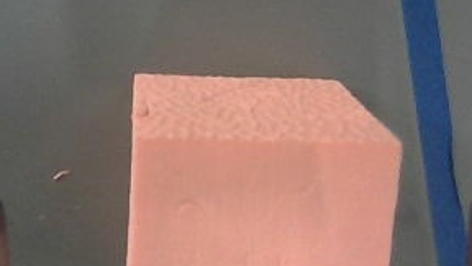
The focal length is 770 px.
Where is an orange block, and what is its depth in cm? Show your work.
Location: (259, 233)
Opposite edges: (127, 238), (389, 252)
Size in the image = sqrt((389 - 127)^2 + (252 - 238)^2) = 262 px
Actual size ≈ 5.7 cm
Distance = focal length * actual size / size in the image = 770 * 5.7 / 262 = 16.8 cm
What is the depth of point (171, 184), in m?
0.163
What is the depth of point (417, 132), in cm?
22.5
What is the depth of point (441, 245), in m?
0.232
